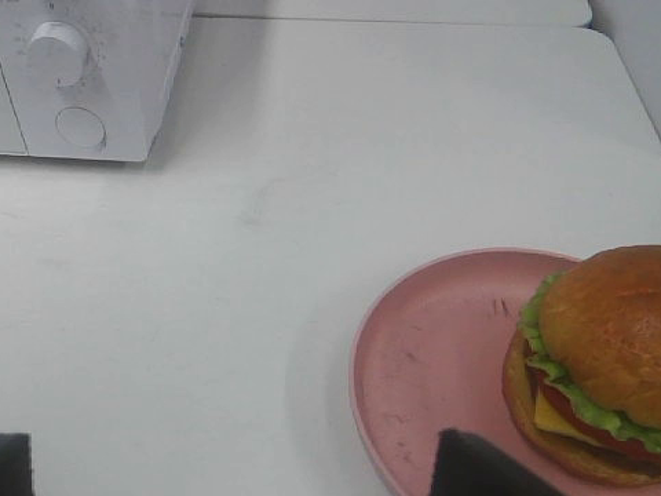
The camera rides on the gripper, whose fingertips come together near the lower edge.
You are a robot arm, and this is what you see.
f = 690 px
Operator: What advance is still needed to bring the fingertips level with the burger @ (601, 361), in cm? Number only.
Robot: 18.8
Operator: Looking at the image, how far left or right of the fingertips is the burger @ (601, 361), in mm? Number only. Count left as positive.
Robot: -177
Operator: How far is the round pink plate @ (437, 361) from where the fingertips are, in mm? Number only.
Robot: 324
